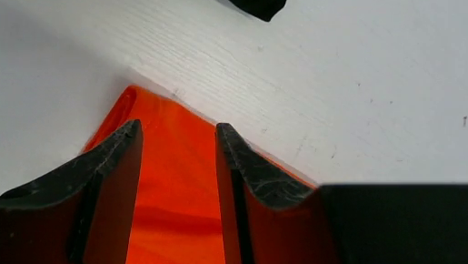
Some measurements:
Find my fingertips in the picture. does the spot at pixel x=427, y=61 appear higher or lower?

Higher

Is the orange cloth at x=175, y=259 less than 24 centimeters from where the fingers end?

Yes

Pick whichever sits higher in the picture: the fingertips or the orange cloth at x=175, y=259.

The fingertips

